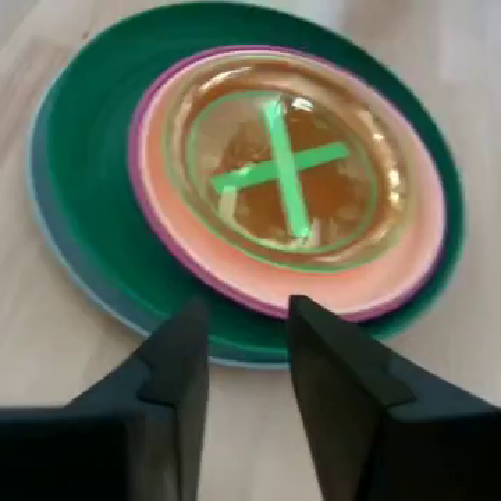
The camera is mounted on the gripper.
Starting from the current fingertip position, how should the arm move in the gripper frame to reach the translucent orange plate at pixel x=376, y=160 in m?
0.097m right, 0.011m up and 0.184m forward in the hand's frame.
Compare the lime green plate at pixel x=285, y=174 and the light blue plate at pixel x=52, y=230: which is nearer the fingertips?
Should be the light blue plate.
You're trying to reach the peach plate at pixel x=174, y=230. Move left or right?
left
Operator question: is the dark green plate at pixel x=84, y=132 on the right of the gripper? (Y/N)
N
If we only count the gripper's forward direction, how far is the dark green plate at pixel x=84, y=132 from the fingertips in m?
It's 0.167m.
